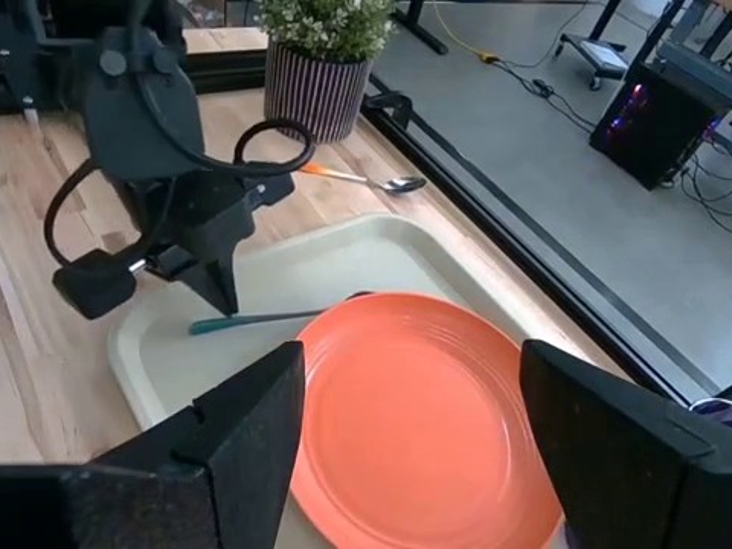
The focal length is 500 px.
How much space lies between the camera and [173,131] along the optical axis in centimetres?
29.1

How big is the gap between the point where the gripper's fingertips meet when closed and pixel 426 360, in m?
0.39

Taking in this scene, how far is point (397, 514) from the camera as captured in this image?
1.259 feet

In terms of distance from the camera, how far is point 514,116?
3362 millimetres

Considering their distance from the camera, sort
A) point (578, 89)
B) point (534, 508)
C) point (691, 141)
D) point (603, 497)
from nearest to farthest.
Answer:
1. point (603, 497)
2. point (534, 508)
3. point (691, 141)
4. point (578, 89)

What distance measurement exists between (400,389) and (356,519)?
0.409 ft

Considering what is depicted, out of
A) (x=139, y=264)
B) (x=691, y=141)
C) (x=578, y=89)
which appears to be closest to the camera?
(x=139, y=264)

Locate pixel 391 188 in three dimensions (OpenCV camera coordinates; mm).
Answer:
(35, -118, 676)

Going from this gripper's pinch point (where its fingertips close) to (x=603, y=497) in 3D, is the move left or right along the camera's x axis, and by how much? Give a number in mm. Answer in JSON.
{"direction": "right", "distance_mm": 25}

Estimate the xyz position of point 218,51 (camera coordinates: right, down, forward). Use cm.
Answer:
(-24.0, -36.4, 80.5)

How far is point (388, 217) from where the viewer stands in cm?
60.0

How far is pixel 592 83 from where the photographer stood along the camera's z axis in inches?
161.48

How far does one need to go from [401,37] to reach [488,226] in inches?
145.05

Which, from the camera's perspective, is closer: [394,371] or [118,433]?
[118,433]

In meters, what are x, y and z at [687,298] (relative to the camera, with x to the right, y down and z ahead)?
(1.578, 0.116, 2.401)

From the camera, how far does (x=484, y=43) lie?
4.21 metres

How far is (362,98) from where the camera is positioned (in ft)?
2.36

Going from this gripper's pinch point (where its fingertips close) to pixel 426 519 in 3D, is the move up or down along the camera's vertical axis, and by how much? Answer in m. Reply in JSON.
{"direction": "down", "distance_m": 0.175}

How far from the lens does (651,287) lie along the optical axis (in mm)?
2396

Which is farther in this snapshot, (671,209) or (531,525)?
(671,209)

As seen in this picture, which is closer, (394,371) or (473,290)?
(394,371)

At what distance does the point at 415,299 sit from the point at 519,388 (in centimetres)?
13.5

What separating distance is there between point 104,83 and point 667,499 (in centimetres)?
31.4

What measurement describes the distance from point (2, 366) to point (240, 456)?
1.412 feet

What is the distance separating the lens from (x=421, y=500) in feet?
1.30

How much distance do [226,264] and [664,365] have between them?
1.634 ft

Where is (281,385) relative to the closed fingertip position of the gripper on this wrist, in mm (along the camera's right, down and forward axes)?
(-26, 0, -25)
